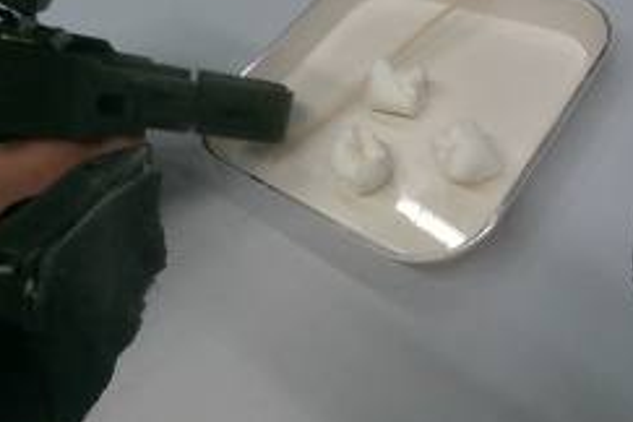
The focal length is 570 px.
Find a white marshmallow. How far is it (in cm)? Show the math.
Location: (358, 157)
Opposite edges: (338, 139), (382, 183)
Size in pixels = sqrt((382 - 338)^2 + (183 - 139)^2) = 62 px
True size ≈ 2.6 cm
Distance from the camera = focal length * true size / size in pixels = 570 * 2.6 / 62 = 23.9 cm
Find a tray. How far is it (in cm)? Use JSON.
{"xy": [509, 40], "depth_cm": 27.2}
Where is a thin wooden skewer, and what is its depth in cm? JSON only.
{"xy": [347, 97], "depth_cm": 27.9}
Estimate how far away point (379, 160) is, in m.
0.233
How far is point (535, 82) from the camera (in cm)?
25.1
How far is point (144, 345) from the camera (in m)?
0.225
